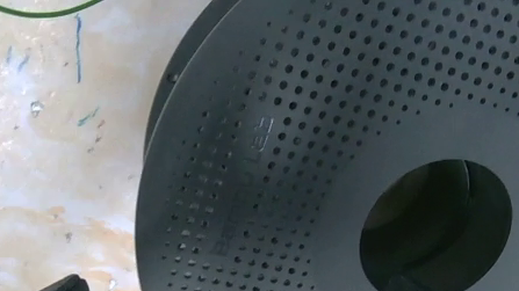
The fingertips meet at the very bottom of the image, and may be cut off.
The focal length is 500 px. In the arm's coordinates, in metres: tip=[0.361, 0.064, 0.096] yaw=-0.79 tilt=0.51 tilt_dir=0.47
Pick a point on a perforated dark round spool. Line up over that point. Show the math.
Perforated dark round spool: pixel (398, 51)
Where the gripper would land: (234, 265)
Error right in the picture ≈ 0.046 m
Error up in the picture ≈ 0.065 m
Picture right, in the arm's axes = (cos(yaw), sin(yaw)) = (cos(-0.79), sin(-0.79)) = (0.704, -0.710)
Picture up, in the arm's axes = (-sin(yaw), cos(yaw)) = (0.710, 0.704)
Move = error right × picture right + error up × picture up = 0.046 × (0.704, -0.710) + 0.065 × (0.710, 0.704) = (0.079, 0.013) m
Goal = tip + move = (0.361, 0.064) + (0.079, 0.013) = (0.440, 0.077) m
Length of the move = √(0.079² + 0.013²) = 0.080 m
Lined up already (within 0.02 m)? 0.080 ≥ 0.02, so no
